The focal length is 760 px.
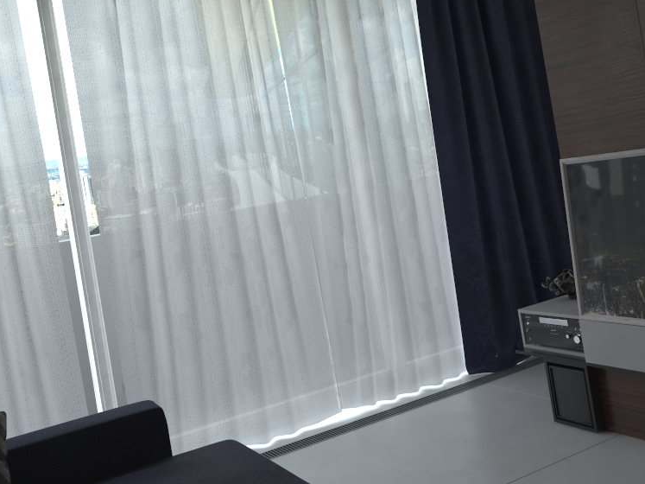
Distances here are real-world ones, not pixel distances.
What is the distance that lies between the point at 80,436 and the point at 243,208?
1.45 m

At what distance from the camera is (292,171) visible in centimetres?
407

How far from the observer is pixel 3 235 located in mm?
3392

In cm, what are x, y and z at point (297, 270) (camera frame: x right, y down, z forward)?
(-13, 15, 409)

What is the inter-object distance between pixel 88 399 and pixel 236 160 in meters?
1.38

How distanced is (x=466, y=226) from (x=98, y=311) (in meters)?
2.19

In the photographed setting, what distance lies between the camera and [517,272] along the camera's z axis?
480 centimetres

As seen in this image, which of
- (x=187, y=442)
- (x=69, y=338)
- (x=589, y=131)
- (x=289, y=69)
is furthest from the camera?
(x=289, y=69)

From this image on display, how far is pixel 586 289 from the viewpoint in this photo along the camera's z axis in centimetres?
336

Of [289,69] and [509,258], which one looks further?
[509,258]

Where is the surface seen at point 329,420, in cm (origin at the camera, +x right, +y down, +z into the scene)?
(3, 95, 421)

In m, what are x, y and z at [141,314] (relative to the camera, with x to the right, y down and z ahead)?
(-0.86, 0.34, 3.65)

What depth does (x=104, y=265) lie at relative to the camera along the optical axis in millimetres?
3793

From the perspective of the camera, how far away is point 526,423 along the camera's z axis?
12.2ft

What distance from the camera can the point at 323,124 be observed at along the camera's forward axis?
4.12 m

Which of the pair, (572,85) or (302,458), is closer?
(572,85)

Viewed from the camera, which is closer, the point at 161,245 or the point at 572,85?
the point at 572,85

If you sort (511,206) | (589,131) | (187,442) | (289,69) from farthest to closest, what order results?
(511,206)
(289,69)
(187,442)
(589,131)

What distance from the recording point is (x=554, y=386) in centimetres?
363

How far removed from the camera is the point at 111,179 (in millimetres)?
3628

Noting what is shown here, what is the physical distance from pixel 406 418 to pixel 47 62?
2.53 metres

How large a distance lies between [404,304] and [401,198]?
60 centimetres

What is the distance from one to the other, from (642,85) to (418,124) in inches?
66.9
